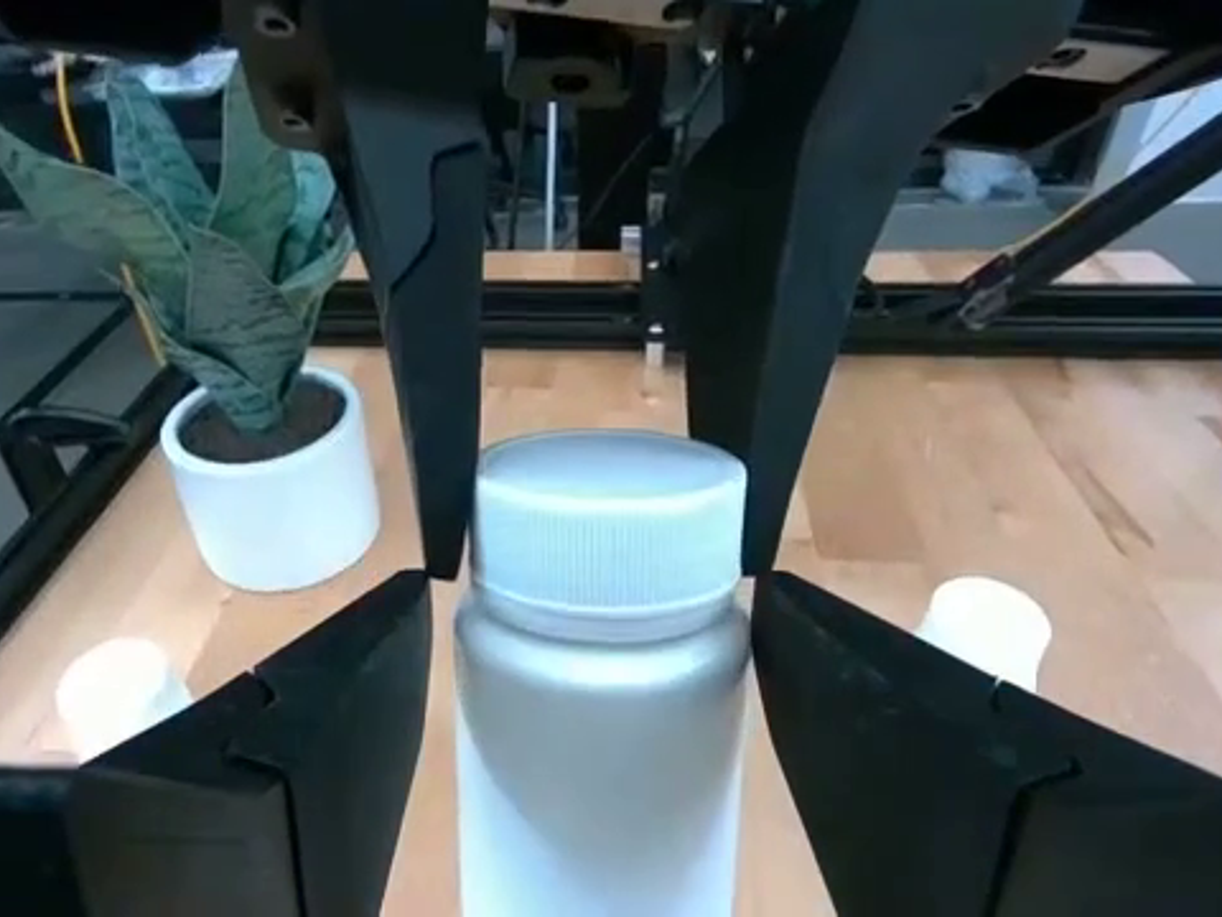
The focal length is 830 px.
After releasing the bottle located at (602, 620), which way in the camera image should the wrist move to get to the green plant, right or left?
Answer:
Left.
With fake shallow focus locked on the nearest part of the scene, which of the green plant or the ribbed white cap located at (607, 505) would look softer?
Answer:
The green plant.
A gripper starting at the camera moves straight at a fixed speed. Which of the green plant or the ribbed white cap located at (607, 505) takes more time to reach?
Answer:
The green plant.
On a slide of this picture viewed from its printed side, which way from the green plant is the ribbed white cap located at (607, 505), left or right?
Answer:
Right.
Discarding the one that sits higher in the picture, which of the green plant or the ribbed white cap located at (607, 505) is kept?
Answer:
The ribbed white cap.
If the image is covered over from the top downward, is the green plant hidden before the ribbed white cap located at (607, 505)?
Answer:
Yes.
